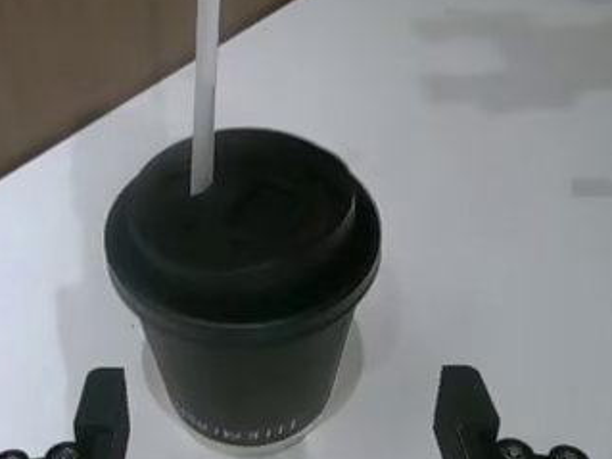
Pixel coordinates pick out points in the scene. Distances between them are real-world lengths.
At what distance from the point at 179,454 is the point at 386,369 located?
3.77 inches

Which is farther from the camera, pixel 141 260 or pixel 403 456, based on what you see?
pixel 403 456

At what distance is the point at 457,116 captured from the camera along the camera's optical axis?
469 millimetres

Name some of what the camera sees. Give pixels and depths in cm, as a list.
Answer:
- cup (242, 283): 22.2 cm

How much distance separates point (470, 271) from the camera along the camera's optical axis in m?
0.374

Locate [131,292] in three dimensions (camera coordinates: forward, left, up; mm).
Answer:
(230, 54, -20)

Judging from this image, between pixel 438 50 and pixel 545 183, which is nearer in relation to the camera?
pixel 545 183

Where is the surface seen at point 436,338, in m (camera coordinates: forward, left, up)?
(0.344, -0.058, -0.049)

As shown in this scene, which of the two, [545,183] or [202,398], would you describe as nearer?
[202,398]

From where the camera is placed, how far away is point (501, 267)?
1.234 ft

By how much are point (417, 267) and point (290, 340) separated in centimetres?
16.1

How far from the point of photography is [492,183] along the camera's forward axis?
42.3 cm

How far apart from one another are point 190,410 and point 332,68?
296 mm

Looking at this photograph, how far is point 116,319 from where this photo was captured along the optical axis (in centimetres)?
34.6

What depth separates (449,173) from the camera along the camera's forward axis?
42.9 cm

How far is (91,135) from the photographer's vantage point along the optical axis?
17.41 inches

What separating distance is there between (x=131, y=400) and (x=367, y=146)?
208 mm

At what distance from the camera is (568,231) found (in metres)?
0.395
